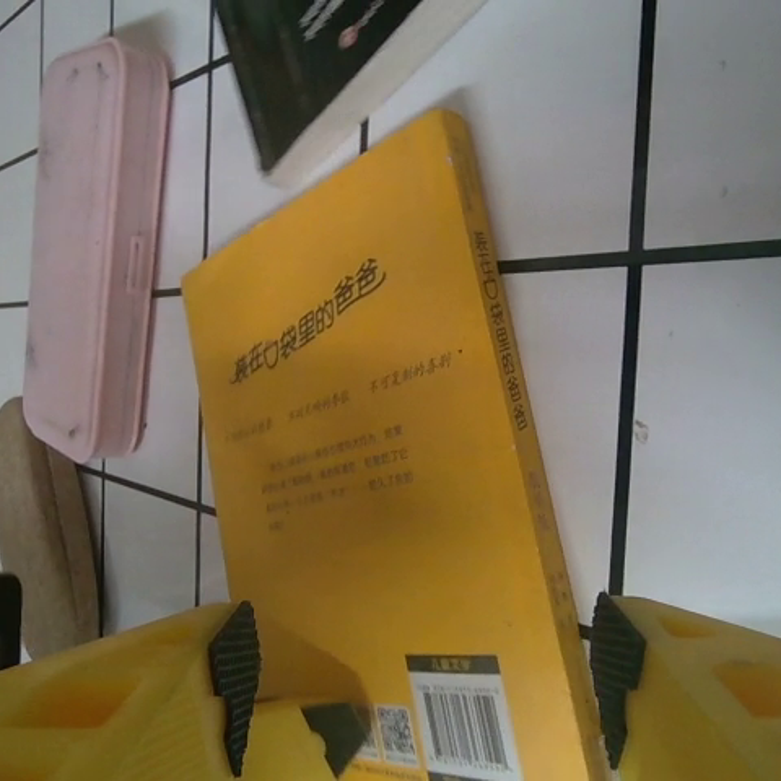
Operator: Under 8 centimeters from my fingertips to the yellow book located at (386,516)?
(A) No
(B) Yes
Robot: A
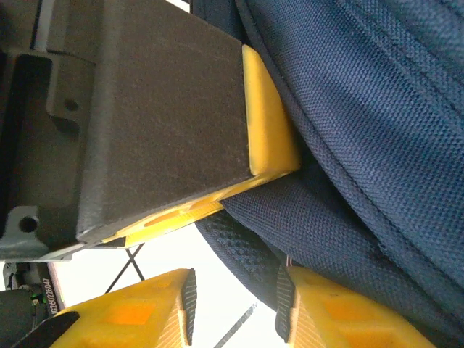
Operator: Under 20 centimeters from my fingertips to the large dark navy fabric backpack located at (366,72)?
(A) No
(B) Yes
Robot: B
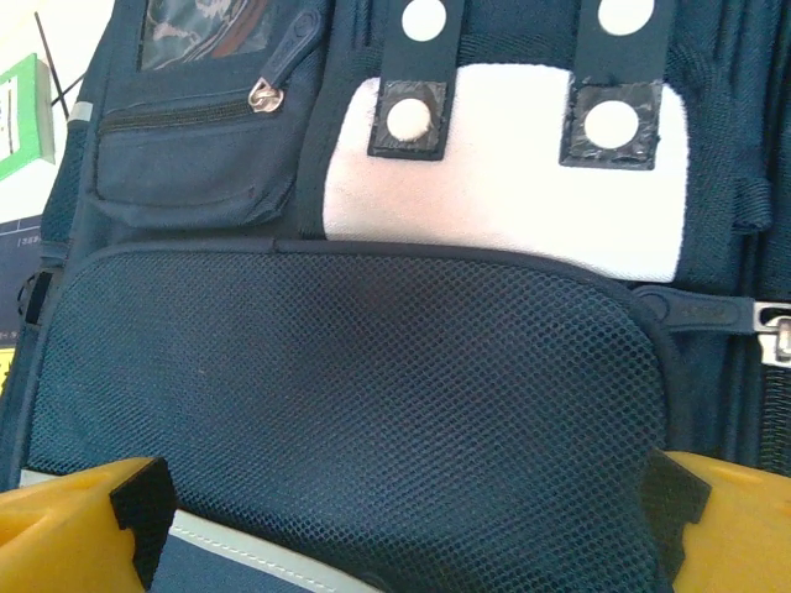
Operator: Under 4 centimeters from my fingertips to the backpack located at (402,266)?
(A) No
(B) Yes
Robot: A
